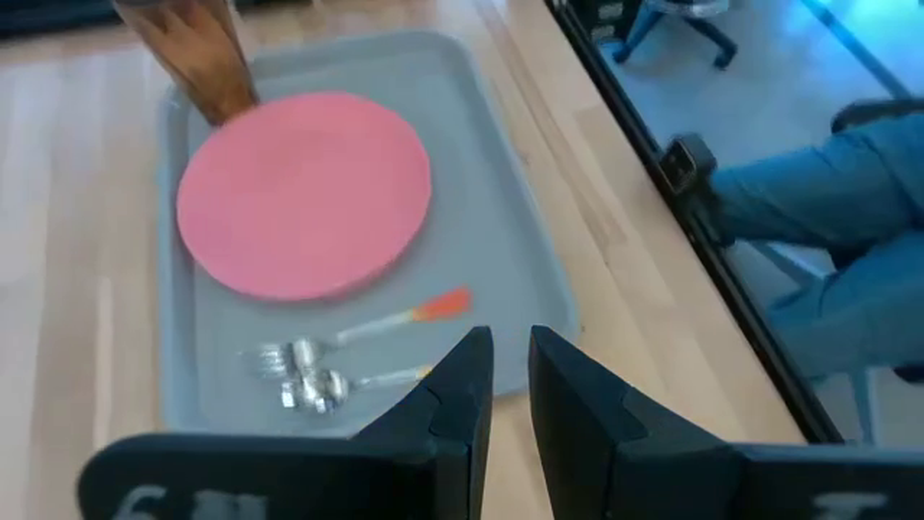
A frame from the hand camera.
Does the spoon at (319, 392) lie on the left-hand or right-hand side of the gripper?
left
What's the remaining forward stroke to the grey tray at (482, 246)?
35.1 cm
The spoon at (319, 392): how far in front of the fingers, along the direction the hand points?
23.7 cm
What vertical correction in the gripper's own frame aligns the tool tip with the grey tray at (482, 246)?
8.7 cm down
